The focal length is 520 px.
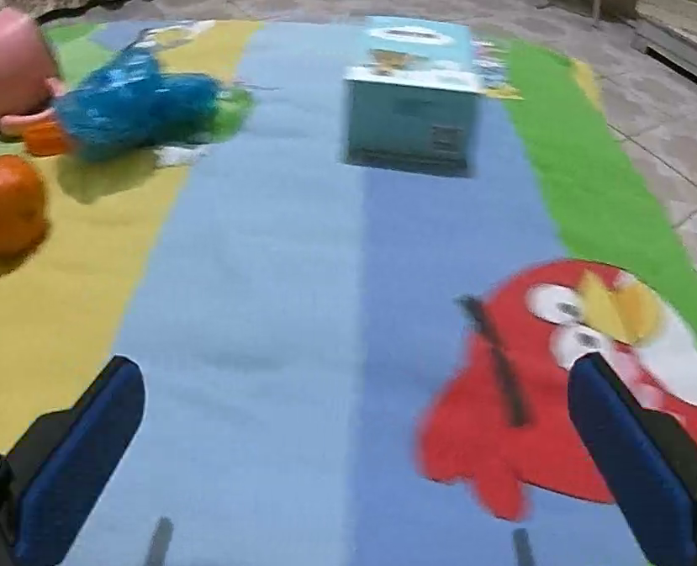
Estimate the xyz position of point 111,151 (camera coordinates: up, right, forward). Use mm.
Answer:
(68, -131, 256)

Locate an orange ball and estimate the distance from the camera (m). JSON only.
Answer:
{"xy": [4, 204], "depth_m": 0.198}

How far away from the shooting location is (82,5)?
185.5 centimetres

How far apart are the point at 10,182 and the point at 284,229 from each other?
0.133 m

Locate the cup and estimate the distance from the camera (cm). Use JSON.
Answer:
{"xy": [4, 69], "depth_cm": 26.2}

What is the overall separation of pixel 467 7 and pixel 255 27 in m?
1.891

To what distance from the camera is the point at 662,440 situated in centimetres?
7.4

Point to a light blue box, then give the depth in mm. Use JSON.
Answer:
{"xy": [410, 98], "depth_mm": 251}

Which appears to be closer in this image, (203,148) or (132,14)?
(203,148)

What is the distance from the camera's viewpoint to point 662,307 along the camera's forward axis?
206mm

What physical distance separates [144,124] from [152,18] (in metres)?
1.904

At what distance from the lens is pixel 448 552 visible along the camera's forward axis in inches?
5.50

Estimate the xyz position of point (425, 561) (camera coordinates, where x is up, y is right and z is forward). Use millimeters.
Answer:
(-84, 22, 138)

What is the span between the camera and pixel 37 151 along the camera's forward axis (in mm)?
260

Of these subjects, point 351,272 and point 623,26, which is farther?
point 623,26

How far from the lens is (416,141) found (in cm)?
26.8

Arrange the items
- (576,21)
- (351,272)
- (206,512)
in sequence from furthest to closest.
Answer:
(576,21)
(351,272)
(206,512)

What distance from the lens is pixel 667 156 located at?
118.6 cm

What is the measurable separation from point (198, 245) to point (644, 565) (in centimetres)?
21.8

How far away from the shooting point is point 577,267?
0.222m
